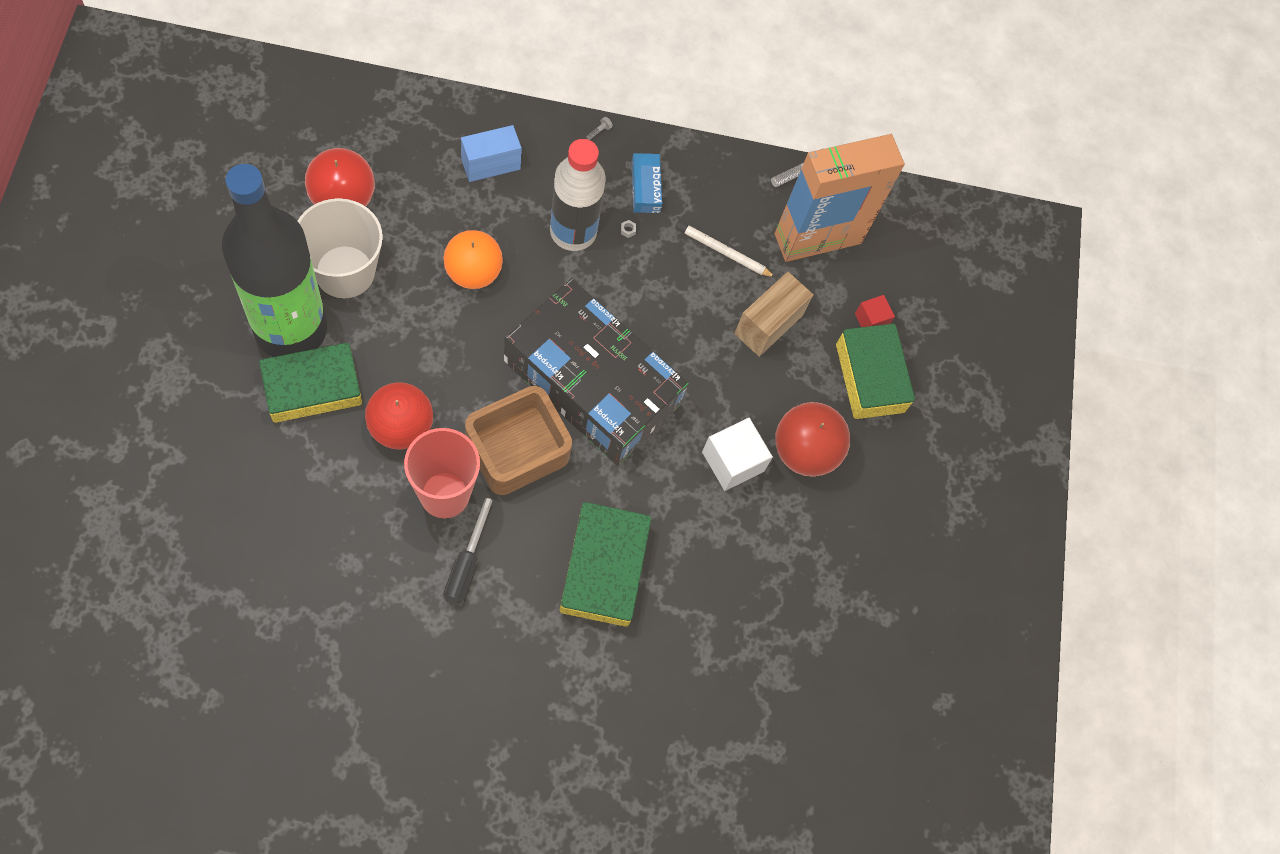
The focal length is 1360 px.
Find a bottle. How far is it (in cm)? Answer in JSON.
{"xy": [271, 269], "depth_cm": 124.2}
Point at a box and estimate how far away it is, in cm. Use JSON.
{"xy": [594, 371], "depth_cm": 138.6}
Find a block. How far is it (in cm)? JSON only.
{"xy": [874, 312], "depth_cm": 148.4}
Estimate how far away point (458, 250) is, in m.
1.426
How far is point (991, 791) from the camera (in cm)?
134.2
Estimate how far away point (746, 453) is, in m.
1.388
